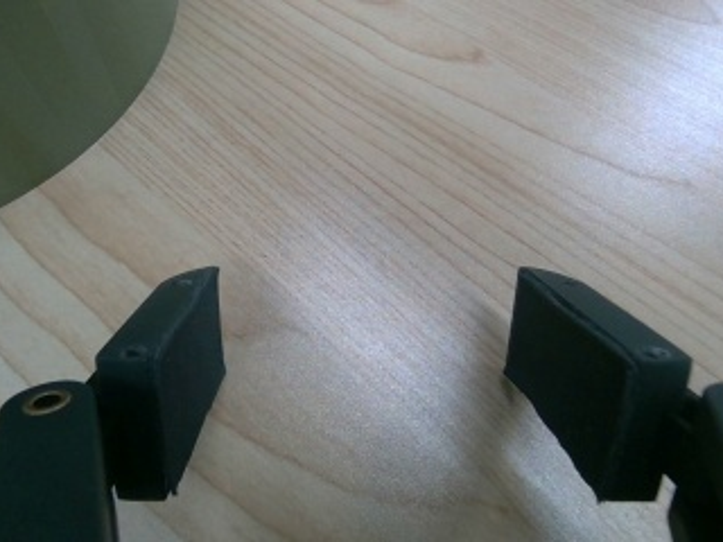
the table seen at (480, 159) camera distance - 13 cm
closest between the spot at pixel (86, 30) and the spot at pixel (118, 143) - the spot at pixel (86, 30)
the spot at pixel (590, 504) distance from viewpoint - 10 cm
